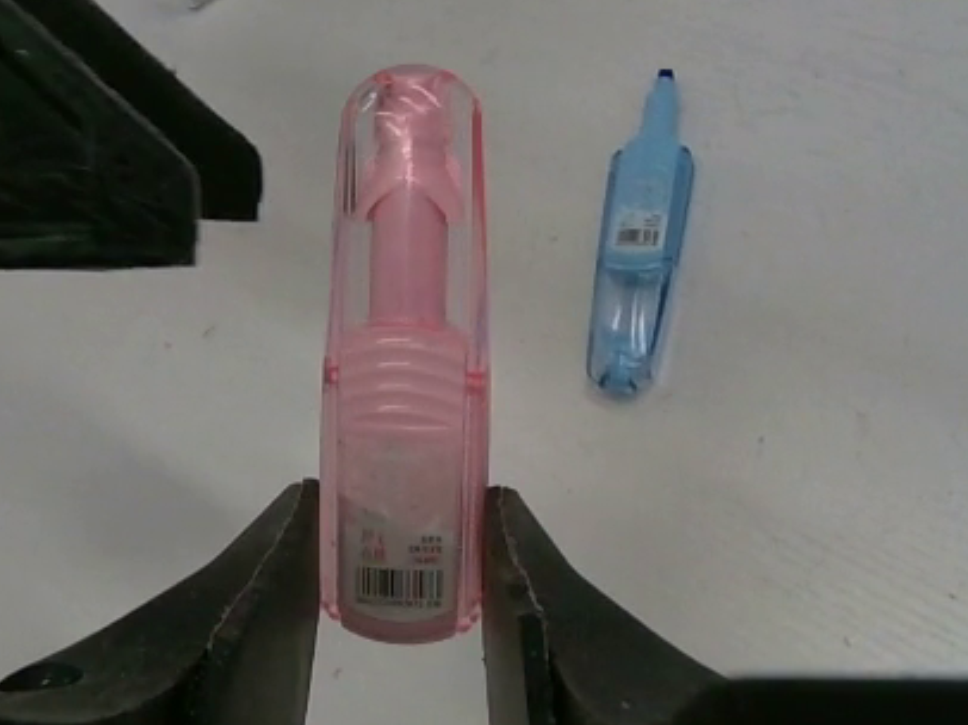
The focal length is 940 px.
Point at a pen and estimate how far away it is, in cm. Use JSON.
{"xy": [652, 177], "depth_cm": 29.6}
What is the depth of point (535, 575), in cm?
10.6
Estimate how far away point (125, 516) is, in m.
0.34
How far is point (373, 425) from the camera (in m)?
0.14
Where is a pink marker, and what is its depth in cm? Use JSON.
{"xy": [408, 370], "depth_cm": 13.5}
